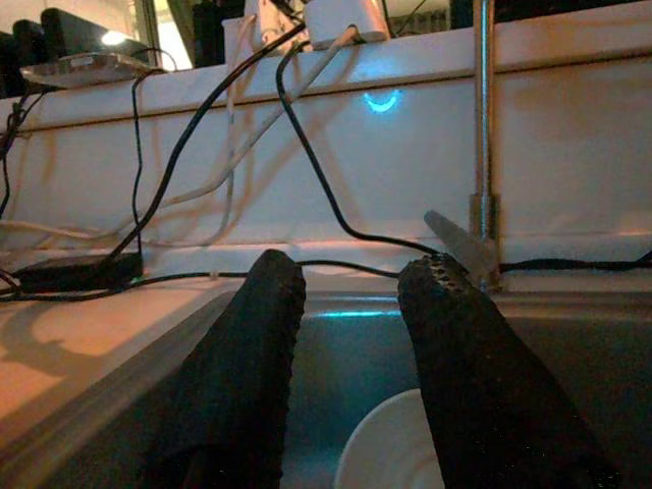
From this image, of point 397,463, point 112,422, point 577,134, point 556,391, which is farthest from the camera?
point 577,134

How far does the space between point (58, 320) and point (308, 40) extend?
0.372 meters

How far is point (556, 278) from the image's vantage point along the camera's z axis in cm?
38.2

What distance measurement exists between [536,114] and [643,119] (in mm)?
88

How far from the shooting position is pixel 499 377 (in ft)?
0.203

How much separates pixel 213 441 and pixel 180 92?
0.456m

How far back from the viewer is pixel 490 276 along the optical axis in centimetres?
37.1

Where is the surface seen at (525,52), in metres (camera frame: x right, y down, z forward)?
(0.174, -0.163, 0.355)

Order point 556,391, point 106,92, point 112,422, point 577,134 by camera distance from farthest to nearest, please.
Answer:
point 106,92, point 577,134, point 112,422, point 556,391

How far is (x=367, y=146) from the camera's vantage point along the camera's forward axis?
1.416ft

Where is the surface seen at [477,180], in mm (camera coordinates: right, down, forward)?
(136, -52, 366)

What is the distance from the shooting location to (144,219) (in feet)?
1.417

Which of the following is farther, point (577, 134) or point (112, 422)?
point (577, 134)

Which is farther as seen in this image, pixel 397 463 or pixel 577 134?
pixel 577 134

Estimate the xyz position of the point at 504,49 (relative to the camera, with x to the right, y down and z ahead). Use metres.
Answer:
(0.156, -0.165, 0.354)

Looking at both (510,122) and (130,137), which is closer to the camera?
(510,122)

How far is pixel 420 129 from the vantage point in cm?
41.3

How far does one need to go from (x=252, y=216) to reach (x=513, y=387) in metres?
0.445

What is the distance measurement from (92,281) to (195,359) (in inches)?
19.02

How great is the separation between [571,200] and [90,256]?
562 millimetres

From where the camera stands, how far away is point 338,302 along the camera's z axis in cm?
38.5

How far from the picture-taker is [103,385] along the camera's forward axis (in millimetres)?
274

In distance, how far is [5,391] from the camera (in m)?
0.275
